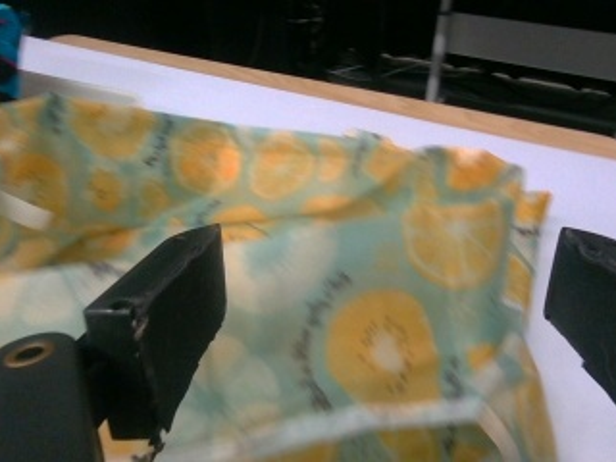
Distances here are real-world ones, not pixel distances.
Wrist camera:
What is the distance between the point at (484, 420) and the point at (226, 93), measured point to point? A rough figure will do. About 0.41m, straight-line.
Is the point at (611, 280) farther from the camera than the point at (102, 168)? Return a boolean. false
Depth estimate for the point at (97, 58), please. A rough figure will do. That's 0.55m.
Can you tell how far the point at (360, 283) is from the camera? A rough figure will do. 0.16m.
